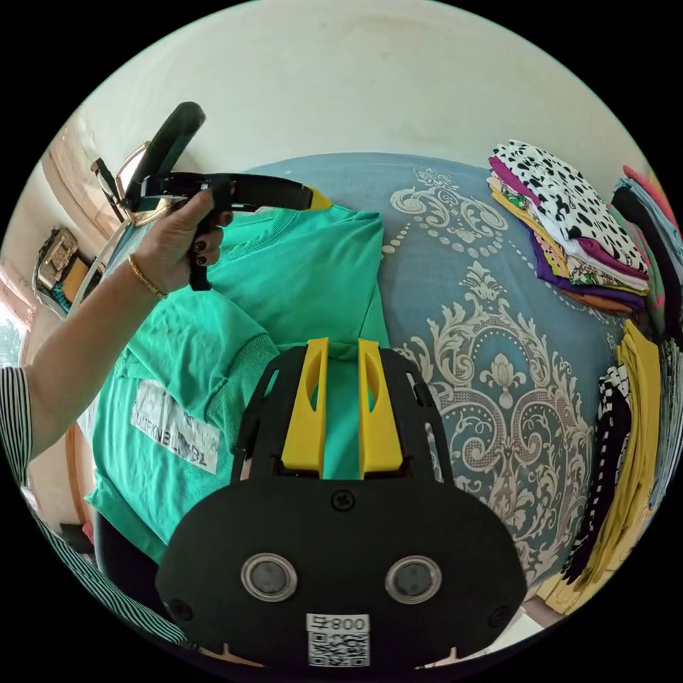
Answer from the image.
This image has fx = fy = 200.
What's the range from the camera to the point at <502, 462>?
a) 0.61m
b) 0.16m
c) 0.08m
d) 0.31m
b) 0.16m

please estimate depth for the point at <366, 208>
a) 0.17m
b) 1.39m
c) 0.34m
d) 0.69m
c) 0.34m

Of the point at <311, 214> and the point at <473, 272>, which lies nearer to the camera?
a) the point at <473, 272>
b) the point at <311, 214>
a) the point at <473, 272>

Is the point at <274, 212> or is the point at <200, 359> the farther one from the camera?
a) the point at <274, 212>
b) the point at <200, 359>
a) the point at <274, 212>

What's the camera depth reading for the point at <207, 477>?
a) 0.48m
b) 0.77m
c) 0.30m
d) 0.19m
d) 0.19m

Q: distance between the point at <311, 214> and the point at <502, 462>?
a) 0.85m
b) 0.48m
b) 0.48m

